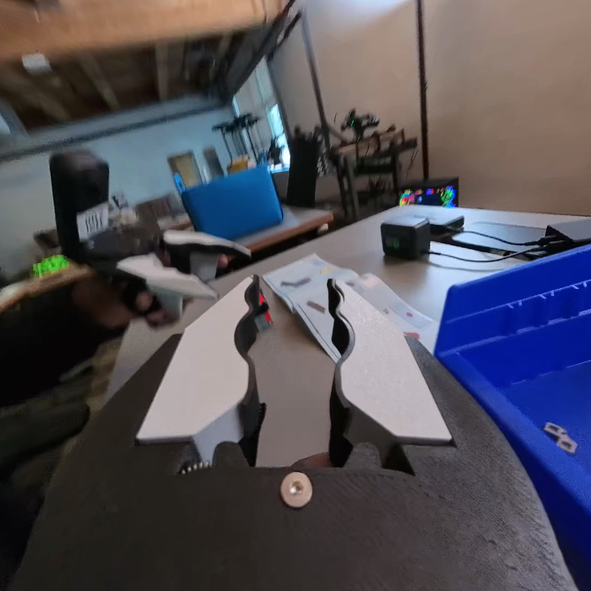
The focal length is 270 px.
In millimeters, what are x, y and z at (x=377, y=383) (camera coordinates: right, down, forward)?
(24, 25, 76)

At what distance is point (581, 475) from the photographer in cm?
11.8

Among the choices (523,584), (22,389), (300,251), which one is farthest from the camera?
(300,251)

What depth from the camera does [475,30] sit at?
2188 mm

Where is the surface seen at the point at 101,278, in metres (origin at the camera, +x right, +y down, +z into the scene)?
(-0.209, -0.018, 0.294)

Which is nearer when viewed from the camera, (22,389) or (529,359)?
(529,359)

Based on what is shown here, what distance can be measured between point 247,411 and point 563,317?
247 mm

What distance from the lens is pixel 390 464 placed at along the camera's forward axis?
65mm

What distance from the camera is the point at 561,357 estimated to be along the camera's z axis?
8.31 inches

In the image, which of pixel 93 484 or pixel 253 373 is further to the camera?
pixel 253 373

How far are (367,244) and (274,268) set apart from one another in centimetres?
20.8

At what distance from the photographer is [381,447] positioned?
2.50 inches

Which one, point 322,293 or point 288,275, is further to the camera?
point 288,275

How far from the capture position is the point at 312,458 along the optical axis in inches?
8.23

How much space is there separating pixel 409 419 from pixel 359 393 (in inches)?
0.53

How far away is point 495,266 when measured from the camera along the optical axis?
37.9 cm

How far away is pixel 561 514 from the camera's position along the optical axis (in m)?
0.12

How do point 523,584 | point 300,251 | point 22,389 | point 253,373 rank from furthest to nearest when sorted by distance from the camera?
point 300,251
point 22,389
point 253,373
point 523,584

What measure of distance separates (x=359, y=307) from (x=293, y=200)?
1.72m

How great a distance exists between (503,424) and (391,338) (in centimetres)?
11.2

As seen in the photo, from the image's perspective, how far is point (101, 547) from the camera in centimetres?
4.2

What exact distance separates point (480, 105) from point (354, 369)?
126.94 inches

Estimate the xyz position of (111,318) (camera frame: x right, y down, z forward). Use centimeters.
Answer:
(-21.3, 2.7, 31.5)
